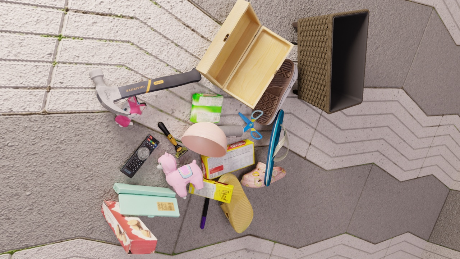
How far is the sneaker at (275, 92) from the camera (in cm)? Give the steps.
Edges: (292, 62), (258, 123)
True size across the view ≈ 25.3 cm
Apparent size = √((292 - 258)² + (123 - 62)²) = 70 px
Focal length ≈ 330 px
Depth = focal length · true size / apparent size = 330 · 25.3 / 70 = 119.3 cm
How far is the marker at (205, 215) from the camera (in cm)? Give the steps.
Edges: (207, 197), (201, 229)
True size across the view ≈ 11.7 cm
Apparent size = √((207 - 201)² + (229 - 197)²) = 33 px
Depth = focal length · true size / apparent size = 330 · 11.7 / 33 = 117.0 cm
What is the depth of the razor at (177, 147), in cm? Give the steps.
Edges: (157, 123), (185, 153)
True size across the view ≈ 12.9 cm
Apparent size = √((185 - 157)² + (153 - 123)²) = 41 px
Depth = focal length · true size / apparent size = 330 · 12.9 / 41 = 103.8 cm
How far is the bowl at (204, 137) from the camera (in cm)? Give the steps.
Edges: (181, 140), (227, 140)
True size across the view ≈ 14.7 cm
Apparent size = 227 - 181 = 46 px
Depth = focal length · true size / apparent size = 330 · 14.7 / 46 = 105.5 cm
